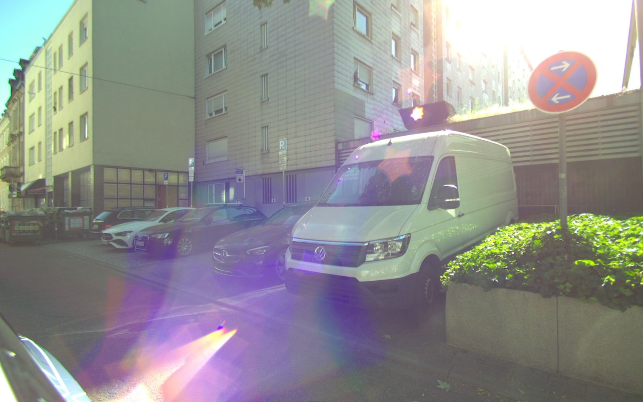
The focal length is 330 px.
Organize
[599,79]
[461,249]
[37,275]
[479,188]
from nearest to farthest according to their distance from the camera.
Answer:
[599,79]
[461,249]
[479,188]
[37,275]

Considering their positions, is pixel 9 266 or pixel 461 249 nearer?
pixel 461 249

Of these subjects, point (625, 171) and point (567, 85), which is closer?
point (567, 85)

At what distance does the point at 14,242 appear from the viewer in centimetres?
1369

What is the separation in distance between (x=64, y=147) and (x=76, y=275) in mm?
18659

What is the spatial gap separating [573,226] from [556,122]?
650cm

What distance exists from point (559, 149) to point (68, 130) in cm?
2586

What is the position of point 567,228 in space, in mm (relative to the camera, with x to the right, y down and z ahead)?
(3367, 374, 4482)

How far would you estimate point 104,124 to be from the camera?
18696 millimetres

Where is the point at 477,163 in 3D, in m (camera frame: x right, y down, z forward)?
(2.80, -0.60, 5.81)

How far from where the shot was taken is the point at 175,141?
2178 centimetres

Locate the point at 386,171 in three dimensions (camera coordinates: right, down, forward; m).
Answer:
(1.30, -0.51, 6.19)

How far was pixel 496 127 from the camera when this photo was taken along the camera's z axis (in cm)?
1082

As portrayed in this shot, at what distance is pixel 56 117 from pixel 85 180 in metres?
6.66

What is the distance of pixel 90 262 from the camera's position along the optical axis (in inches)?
382

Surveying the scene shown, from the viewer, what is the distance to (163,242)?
936cm

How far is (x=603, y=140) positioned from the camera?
9.09m

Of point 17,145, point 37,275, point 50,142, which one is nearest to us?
point 37,275

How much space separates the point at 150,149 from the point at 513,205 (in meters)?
19.9

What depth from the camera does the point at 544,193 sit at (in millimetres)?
10712

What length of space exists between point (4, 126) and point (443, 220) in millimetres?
53144

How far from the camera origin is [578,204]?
10085 mm
